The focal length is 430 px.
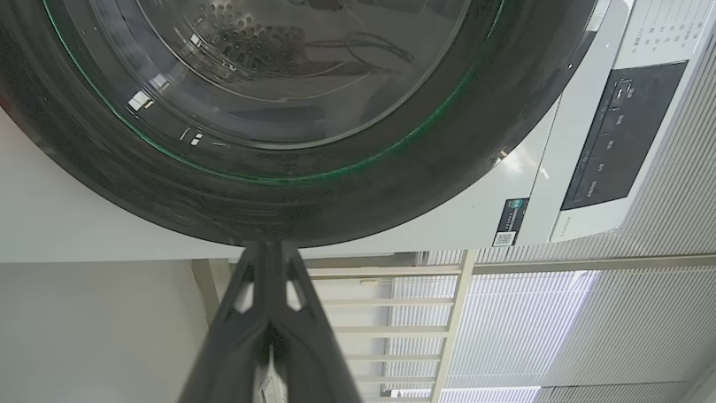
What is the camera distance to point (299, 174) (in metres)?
0.398

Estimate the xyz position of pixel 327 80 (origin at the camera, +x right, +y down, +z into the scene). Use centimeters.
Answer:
(-2.7, -11.0, 39.8)

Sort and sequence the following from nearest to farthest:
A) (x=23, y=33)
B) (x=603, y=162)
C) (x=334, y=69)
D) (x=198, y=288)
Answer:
(x=23, y=33)
(x=334, y=69)
(x=603, y=162)
(x=198, y=288)

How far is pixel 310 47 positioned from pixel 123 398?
99.8 centimetres

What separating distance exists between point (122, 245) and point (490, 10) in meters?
0.434

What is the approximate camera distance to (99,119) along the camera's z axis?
0.336 meters

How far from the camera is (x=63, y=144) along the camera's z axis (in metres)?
0.339

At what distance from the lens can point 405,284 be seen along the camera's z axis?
5.983ft

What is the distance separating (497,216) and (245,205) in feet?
0.905

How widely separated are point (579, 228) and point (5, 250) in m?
0.678

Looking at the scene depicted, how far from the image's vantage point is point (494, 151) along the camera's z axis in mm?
371

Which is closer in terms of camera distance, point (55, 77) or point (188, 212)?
point (55, 77)

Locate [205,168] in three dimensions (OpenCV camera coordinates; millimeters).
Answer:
(-138, -30, 382)

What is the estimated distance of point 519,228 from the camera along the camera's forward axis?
20.42 inches

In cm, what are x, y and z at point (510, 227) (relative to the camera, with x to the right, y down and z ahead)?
(16.9, 3.0, 51.5)

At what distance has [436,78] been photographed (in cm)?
37.6

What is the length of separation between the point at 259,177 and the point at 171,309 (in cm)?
112.7

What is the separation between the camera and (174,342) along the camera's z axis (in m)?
1.325

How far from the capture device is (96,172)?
0.359 m

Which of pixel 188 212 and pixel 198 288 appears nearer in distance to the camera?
pixel 188 212

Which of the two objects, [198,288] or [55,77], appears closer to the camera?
[55,77]

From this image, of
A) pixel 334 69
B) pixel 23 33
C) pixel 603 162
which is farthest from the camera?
pixel 603 162

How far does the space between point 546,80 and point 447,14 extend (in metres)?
0.094
